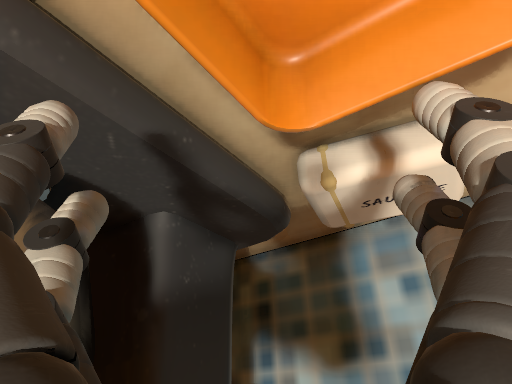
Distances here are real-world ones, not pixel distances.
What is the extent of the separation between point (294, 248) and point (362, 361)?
15.1cm

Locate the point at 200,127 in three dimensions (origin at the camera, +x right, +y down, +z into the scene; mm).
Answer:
(-40, -46, 262)

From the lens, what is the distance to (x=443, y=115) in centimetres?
10.9

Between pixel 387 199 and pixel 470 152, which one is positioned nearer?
pixel 470 152

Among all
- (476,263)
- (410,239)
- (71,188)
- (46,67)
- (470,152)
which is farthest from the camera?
(410,239)

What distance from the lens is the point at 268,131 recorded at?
0.269 metres

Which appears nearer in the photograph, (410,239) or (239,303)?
(410,239)

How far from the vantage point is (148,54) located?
0.674 ft

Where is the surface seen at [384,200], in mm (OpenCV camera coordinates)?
(101, 7, 286)

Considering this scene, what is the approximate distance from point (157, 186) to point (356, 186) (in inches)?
5.65

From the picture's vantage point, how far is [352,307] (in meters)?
0.397

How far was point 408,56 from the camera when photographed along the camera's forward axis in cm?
14.7

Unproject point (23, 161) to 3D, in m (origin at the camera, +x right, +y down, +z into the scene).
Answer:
(-0.058, -0.008, 0.091)

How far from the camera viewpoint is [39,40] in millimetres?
165

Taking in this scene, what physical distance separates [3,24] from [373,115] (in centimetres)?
21.8

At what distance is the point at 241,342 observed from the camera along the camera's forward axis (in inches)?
17.99

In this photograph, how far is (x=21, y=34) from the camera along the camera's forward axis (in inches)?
6.27

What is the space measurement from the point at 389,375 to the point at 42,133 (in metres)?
0.368

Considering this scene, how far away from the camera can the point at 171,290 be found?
0.277 meters

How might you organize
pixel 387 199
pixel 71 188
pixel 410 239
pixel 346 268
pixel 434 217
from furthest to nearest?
pixel 346 268 > pixel 410 239 > pixel 387 199 > pixel 71 188 > pixel 434 217

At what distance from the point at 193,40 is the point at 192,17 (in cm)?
1.1

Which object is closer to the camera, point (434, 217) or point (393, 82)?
point (434, 217)

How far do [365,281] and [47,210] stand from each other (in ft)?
1.058
